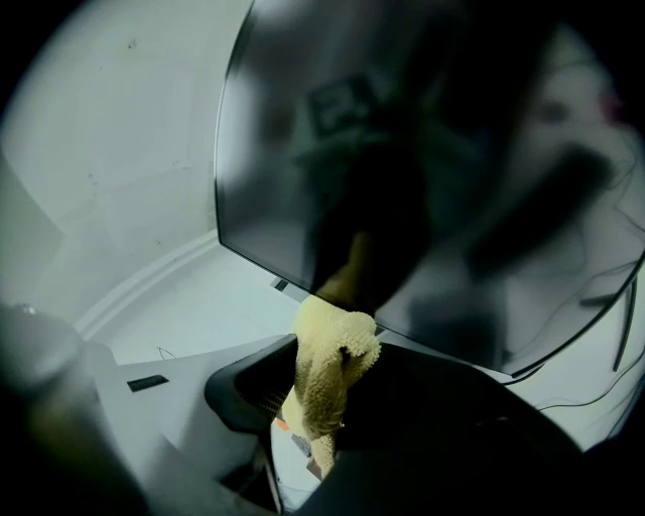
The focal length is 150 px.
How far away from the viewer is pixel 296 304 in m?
2.15

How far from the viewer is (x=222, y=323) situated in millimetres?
1544

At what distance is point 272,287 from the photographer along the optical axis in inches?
87.18

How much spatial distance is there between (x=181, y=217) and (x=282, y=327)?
2.33 meters

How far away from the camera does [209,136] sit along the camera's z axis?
156.6 cm

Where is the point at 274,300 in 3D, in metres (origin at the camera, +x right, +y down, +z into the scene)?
(-0.654, 0.598, 2.066)

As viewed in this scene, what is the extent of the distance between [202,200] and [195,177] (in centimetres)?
41.0

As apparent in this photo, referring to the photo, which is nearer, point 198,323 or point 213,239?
point 198,323

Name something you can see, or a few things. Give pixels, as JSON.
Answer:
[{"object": "big dark computer monitor", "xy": [423, 182]}]

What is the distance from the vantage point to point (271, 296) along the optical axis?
2.09 meters

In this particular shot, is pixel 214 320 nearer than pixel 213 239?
Yes

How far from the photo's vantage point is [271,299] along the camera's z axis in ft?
6.75

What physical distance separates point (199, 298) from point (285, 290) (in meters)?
1.32

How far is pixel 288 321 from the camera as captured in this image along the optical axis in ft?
6.24

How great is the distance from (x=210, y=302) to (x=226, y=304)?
8.37 inches

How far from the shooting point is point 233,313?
5.525ft

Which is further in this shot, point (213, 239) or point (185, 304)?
point (213, 239)

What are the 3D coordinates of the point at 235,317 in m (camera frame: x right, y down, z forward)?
(-1.051, 0.730, 1.661)
